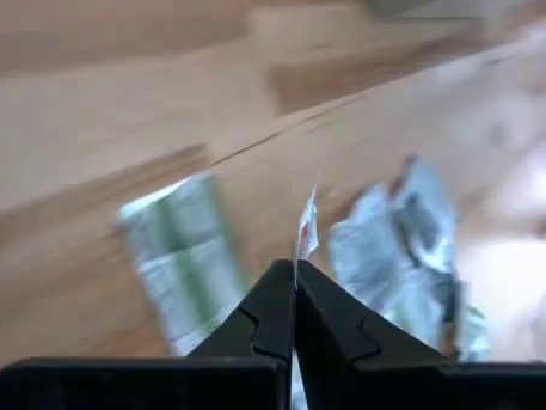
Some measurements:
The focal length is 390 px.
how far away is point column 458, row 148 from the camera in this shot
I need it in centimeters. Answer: Point column 458, row 148 sits about 26.4 cm away.
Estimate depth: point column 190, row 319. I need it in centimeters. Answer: The depth is 12.2 cm.
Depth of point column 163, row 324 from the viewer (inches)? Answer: Depth: 4.6 in.
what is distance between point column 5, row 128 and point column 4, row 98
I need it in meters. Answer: I'd say 0.008 m.
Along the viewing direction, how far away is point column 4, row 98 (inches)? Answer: I'd say 3.7 in.
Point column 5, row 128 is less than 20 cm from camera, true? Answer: yes
